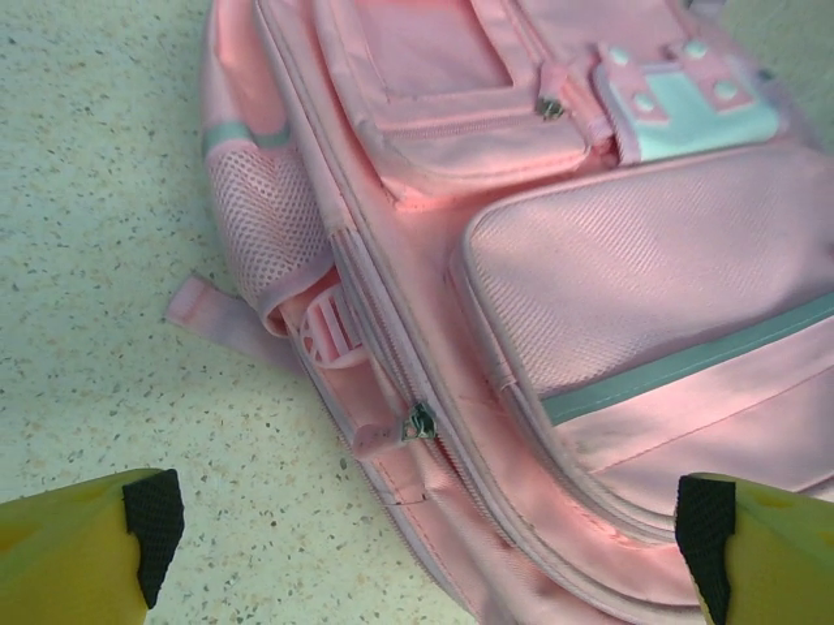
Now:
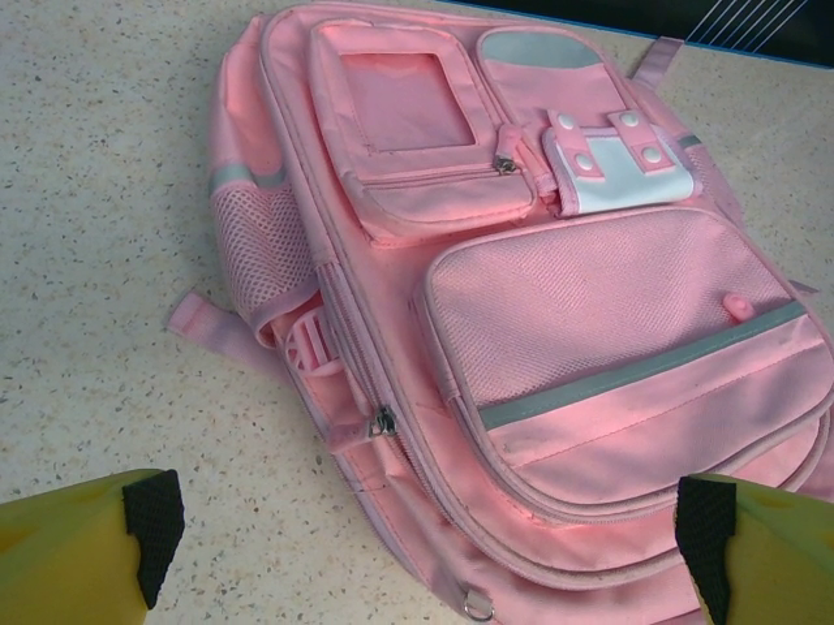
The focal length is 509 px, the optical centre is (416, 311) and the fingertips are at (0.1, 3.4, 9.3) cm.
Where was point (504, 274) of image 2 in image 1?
[559, 232]
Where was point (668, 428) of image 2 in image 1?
[786, 414]
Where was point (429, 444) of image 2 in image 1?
[478, 447]
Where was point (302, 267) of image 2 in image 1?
[314, 239]
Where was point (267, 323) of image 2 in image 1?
[276, 307]
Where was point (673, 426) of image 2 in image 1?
[792, 411]
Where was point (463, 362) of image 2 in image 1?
[516, 341]
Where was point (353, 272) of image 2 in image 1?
[374, 239]
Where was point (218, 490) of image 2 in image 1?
[229, 502]
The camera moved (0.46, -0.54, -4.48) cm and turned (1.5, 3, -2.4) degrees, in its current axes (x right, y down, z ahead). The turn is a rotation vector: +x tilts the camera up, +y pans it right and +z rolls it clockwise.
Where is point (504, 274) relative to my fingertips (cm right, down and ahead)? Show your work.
Same point in image 1: (559, 232)
Lens distortion: small
Without the rotation = (559, 232) rotated by (-1.5, -3, 2.4) degrees = (533, 252)
Disparity in x = 533 - 504 = 29 px
Pixels from centre = 533 - 416 = 117 px
Depth = (focal length · move right - pixels from centre · move ahead) / disparity = (509 · 0.46 - 117 · (-4.48)) / 29 = (234.14 - (-524.16)) / 29 = 758.3 / 29 = 26.1 cm
Right of the camera = (x - centre x) · depth / focal length = (504 - 416) · 26.1 / 509 = 4.5 cm
Down from the camera = (y - centre y) · depth / focal length = (274 - 311) · 26.1 / 509 = -1.9 cm
From the fingertips = (right, down, depth) - fingertips = (4.5, -1.9, 26.1) - (0.1, 3.4, 9.3) = (4.4, -5.3, 16.8) cm
If I closed now, would that point be between the fingertips? no
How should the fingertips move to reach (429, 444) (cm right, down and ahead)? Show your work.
Same point in image 1: (478, 447)
Lens distortion: small
Without the rotation = (478, 447) rotated by (-1.5, -3, 2.4) degrees = (445, 463)
Disparity in y = 463 - 444 = 19 px
Pixels from centre = 463 - 311 = 152 px
Depth = (focal length · move down - pixels from centre · move ahead) / disparity = (509 · (-0.54) - 152 · (-4.48)) / 19 = (-274.86 - (-680.96)) / 19 = 406.1 / 19 = 21.4 cm
Right of the camera = (x - centre x) · depth / focal length = (429 - 416) · 21.4 / 509 = 0.5 cm
Down from the camera = (y - centre y) · depth / focal length = (444 - 311) · 21.4 / 509 = 5.6 cm
From the fingertips = (right, down, depth) - fingertips = (0.5, 5.6, 21.4) - (0.1, 3.4, 9.3) = (0.4, 2.2, 12.1) cm
If I closed now, would that point be between the fingertips? no
